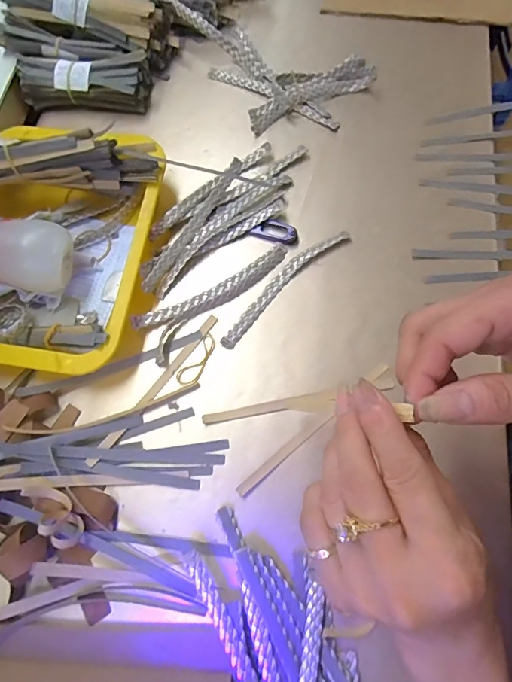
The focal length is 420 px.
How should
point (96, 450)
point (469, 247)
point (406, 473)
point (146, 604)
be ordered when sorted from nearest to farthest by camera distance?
point (406, 473) → point (146, 604) → point (96, 450) → point (469, 247)

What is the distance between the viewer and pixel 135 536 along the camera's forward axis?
35.4 centimetres

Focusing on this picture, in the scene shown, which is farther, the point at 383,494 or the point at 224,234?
the point at 224,234

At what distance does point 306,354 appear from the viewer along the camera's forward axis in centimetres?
39.7

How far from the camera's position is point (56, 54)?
1.607 ft

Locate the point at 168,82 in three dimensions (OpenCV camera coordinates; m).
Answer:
(-0.107, -0.316, 0.518)

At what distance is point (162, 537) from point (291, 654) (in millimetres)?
131

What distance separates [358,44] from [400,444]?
0.549 metres

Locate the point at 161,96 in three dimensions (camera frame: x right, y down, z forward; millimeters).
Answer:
(-114, -295, 512)

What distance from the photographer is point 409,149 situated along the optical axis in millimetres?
467

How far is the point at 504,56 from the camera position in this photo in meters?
1.241

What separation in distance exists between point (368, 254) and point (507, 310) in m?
0.262

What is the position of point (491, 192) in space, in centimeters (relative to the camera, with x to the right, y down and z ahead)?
(24.6, -15.6, 44.3)

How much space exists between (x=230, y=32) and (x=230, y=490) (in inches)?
20.53

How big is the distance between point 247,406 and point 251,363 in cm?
4.1

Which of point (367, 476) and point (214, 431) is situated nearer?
point (367, 476)

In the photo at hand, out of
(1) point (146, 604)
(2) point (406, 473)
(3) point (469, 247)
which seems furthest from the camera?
(3) point (469, 247)

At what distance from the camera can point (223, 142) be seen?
1.572 ft

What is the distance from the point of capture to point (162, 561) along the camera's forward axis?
34.7cm

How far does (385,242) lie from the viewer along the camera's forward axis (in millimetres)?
432

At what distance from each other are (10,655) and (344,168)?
52.7 centimetres

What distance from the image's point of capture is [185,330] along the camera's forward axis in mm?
415

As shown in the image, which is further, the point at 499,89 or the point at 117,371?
the point at 499,89
